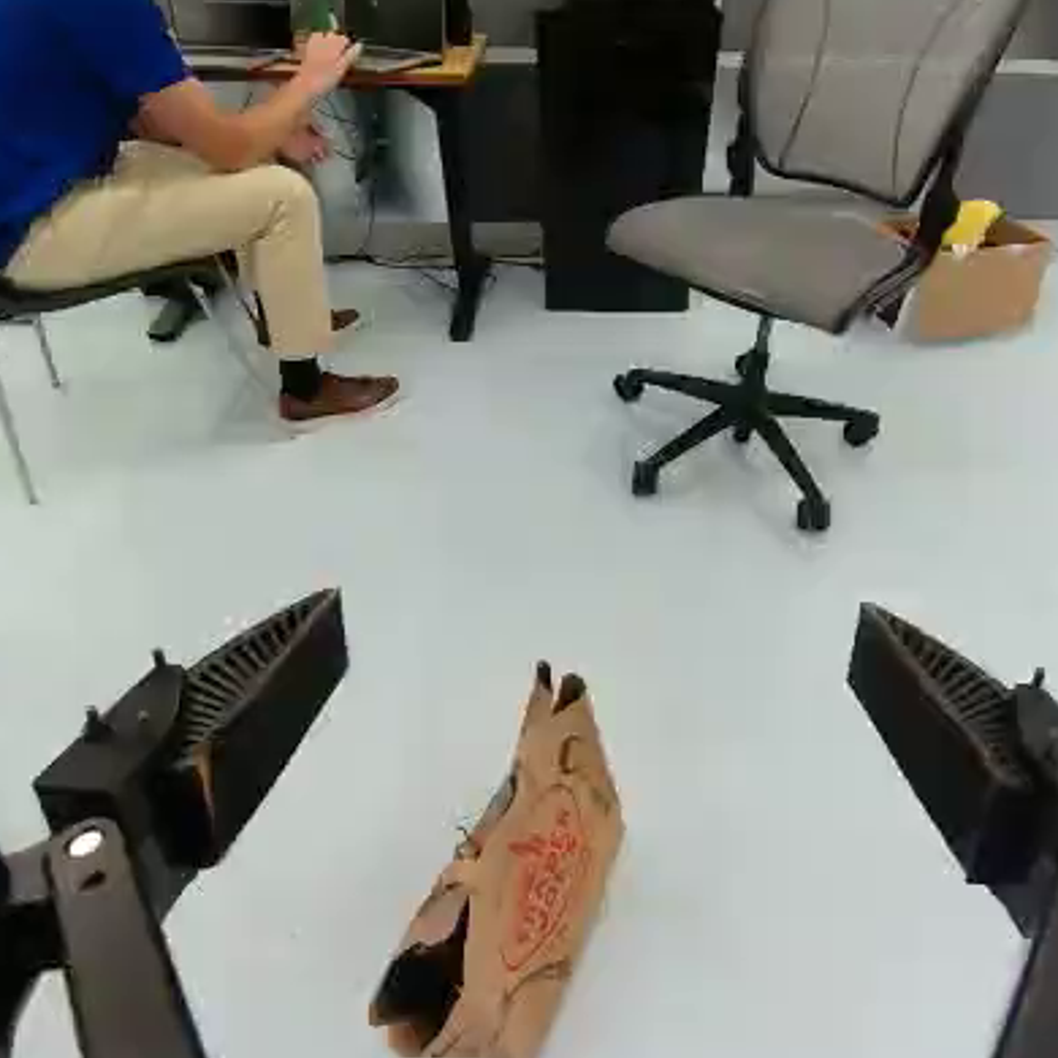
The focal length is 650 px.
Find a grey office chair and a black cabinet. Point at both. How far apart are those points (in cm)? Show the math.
Grey office chair: pixel (820, 142), depth ≈ 127.3 cm
Black cabinet: pixel (630, 142), depth ≈ 176.6 cm
Difference in the image plane ≈ 42.9 cm
Depth difference = 176.6 − 127.3 = 49.3 cm
Total distance = √(difference in the image plane² + depth difference²) = √(42.9² + 49.3²) = 65.4 cm
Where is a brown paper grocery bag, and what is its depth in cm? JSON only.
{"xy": [533, 885], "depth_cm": 70.4}
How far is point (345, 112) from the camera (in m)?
2.103
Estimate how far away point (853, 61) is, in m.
1.181
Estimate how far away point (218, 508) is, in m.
1.414
